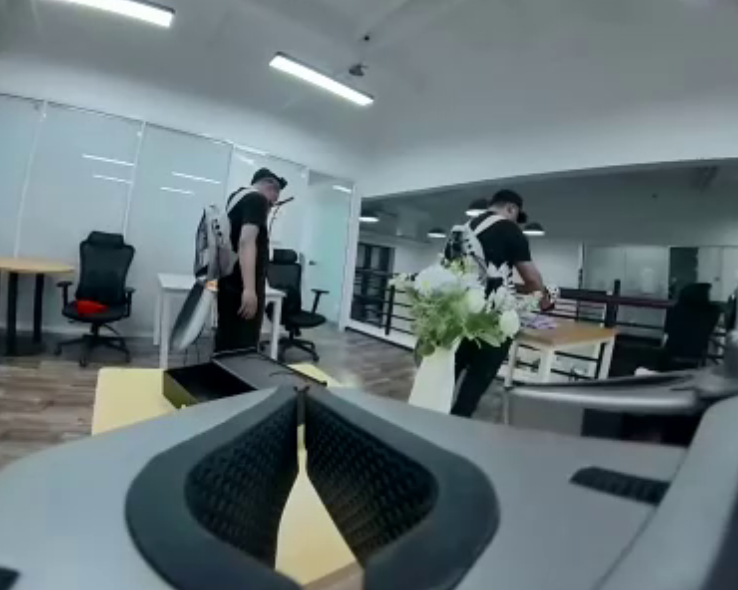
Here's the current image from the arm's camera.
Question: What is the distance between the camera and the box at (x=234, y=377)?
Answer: 58 centimetres or so.

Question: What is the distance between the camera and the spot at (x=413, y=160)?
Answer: 399 centimetres or so.

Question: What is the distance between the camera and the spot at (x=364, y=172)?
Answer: 463 centimetres or so.

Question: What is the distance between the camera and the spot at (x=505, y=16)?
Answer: 231 centimetres or so.

